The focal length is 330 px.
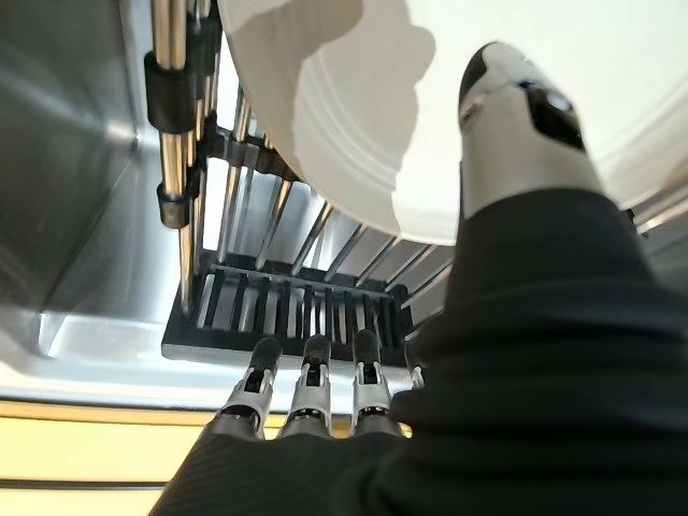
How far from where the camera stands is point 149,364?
0.229 m

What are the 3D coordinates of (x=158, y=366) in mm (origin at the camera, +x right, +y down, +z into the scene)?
(-125, 72, 230)

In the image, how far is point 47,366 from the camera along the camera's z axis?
8.22 inches

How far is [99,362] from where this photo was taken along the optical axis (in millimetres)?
219

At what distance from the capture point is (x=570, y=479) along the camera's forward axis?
41mm

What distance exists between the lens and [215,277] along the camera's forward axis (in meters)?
0.237

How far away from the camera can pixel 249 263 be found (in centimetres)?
24.7

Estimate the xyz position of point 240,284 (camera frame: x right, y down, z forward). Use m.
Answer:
(-0.072, 0.016, 0.243)

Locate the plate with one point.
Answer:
[345, 97]

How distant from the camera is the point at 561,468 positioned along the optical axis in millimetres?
42

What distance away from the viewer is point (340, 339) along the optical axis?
0.264 m
